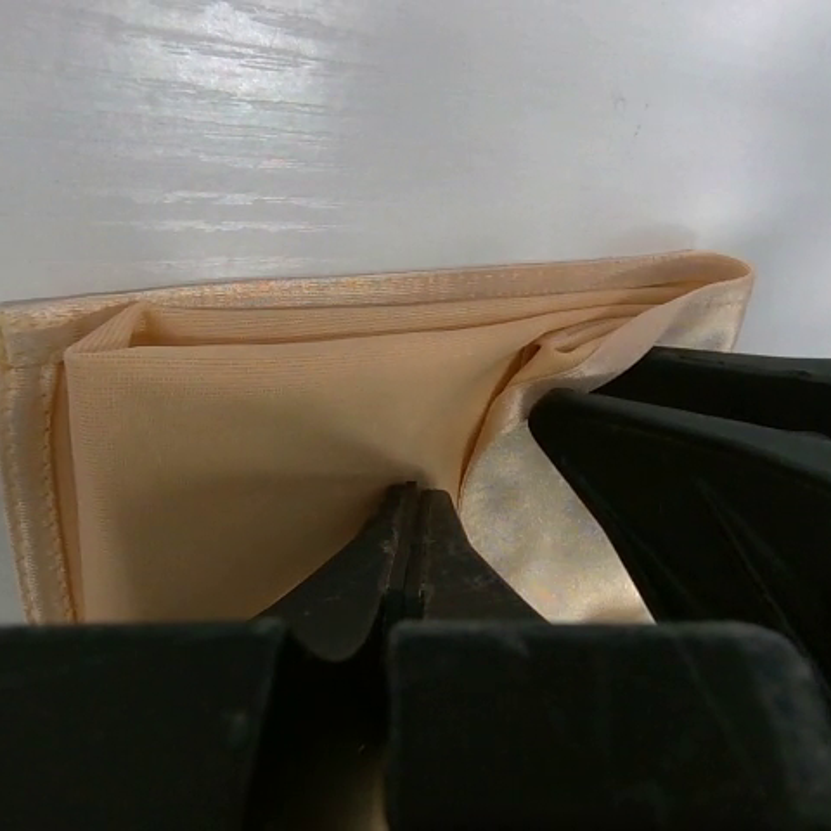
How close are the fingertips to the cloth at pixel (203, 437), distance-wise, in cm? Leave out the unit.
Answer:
5.2
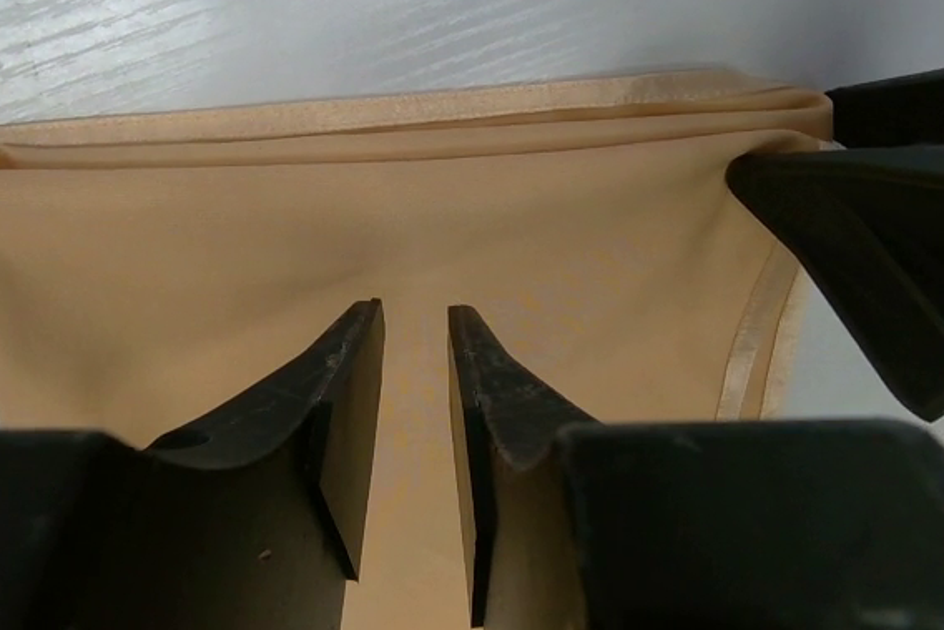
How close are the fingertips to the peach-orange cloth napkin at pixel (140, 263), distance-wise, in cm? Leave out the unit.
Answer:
7.3
